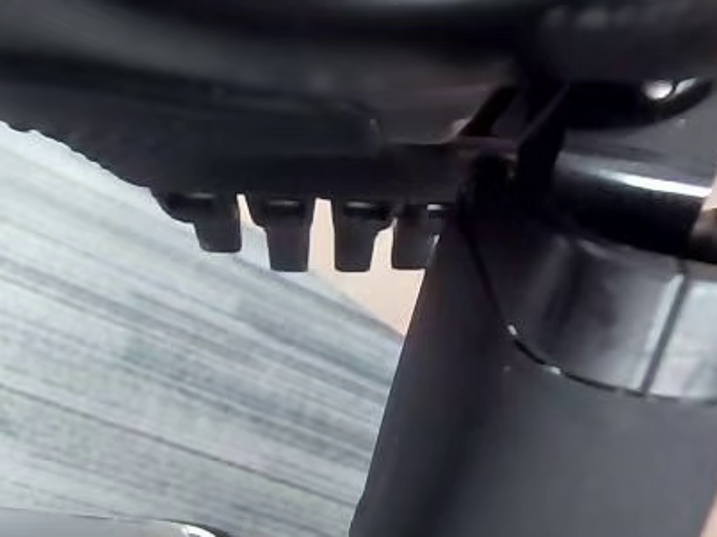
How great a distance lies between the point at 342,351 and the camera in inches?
21.70

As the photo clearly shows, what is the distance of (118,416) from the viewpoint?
44.6 centimetres

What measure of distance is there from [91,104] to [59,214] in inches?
20.31

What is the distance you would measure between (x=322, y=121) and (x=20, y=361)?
48.2 centimetres

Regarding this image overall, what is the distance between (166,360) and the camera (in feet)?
1.58

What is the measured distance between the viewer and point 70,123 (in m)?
0.07

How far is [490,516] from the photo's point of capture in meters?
0.04

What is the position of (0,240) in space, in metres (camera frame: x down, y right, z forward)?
(-0.022, -0.313, 0.480)

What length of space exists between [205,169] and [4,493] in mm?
444

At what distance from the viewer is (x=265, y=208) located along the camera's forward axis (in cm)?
12.7

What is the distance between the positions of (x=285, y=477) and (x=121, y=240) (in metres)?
0.27

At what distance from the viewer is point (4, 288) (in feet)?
1.52

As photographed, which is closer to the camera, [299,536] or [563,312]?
[563,312]

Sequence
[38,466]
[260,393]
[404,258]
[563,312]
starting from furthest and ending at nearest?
[260,393] > [38,466] > [404,258] > [563,312]

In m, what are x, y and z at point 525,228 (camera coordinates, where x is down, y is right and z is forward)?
(-0.003, 0.013, 0.042)

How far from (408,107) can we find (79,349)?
48.3 centimetres

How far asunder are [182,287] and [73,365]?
0.12m

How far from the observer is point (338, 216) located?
0.12 meters

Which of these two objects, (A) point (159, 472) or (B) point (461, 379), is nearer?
(B) point (461, 379)

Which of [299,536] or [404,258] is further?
[299,536]

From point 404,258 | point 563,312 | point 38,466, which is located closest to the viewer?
point 563,312

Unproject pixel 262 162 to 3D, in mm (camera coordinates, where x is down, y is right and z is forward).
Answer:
(-15, -14, 79)

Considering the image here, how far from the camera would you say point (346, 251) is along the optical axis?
0.478ft
